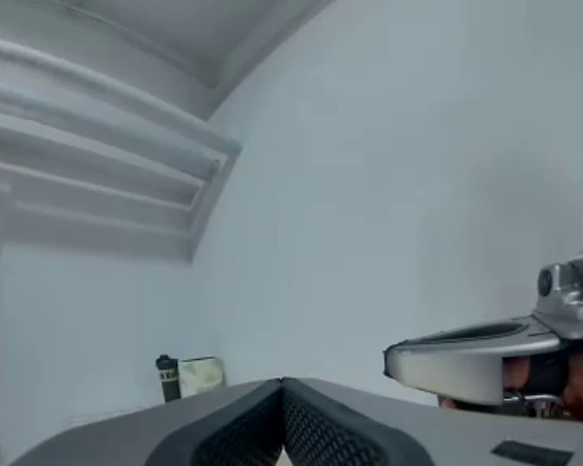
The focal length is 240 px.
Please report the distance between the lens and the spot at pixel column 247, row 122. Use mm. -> 1201
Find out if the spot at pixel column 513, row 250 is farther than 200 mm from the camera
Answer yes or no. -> yes
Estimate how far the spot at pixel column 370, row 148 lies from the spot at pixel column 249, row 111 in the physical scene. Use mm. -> 794
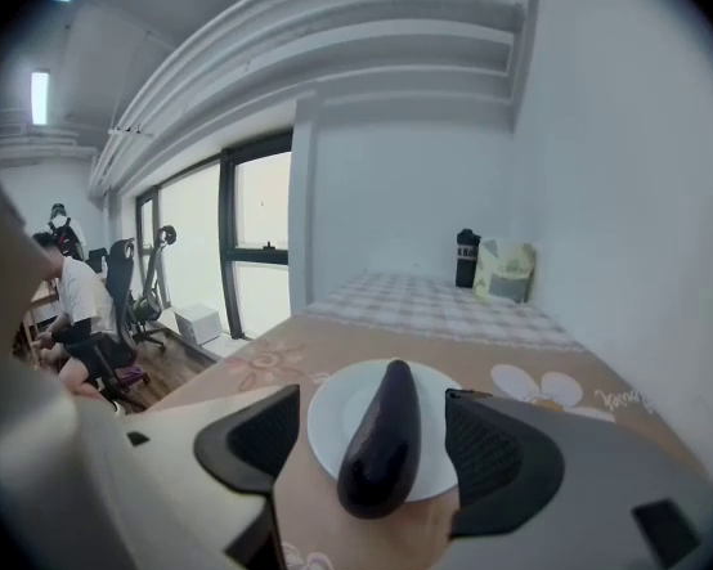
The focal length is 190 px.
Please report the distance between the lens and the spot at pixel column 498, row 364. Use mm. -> 225
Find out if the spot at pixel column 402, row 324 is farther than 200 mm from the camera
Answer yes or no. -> yes
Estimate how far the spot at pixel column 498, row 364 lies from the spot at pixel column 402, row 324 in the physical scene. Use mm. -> 184
